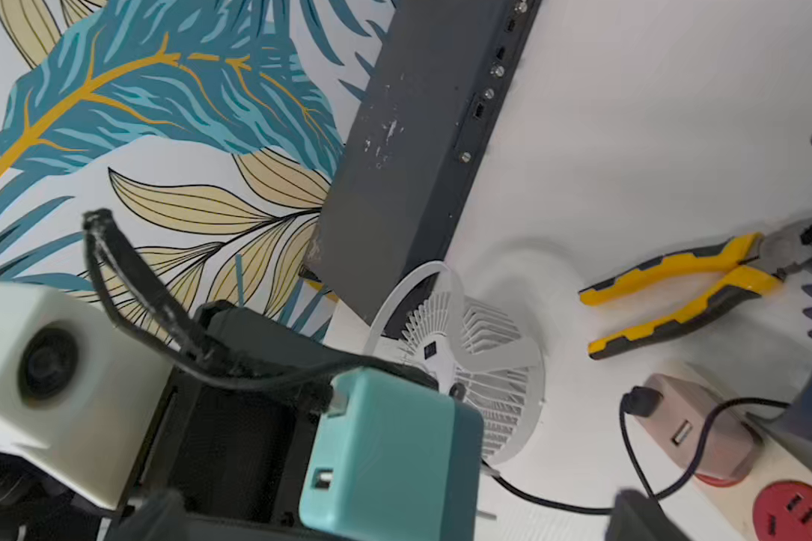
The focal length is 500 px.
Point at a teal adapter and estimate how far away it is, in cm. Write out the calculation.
Pixel: (393, 473)
Edge pixels: (314, 441), (477, 485)
Size in pixels = sqrt((477 - 314)**2 + (485 - 441)**2) = 169 px
Physical size ~ 4.8 cm
Depth = focal length * physical size / size in pixels = 500 * 4.8 / 169 = 14.2 cm
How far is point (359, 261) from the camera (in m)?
0.630
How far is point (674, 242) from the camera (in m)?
0.348
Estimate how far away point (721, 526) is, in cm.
27.8
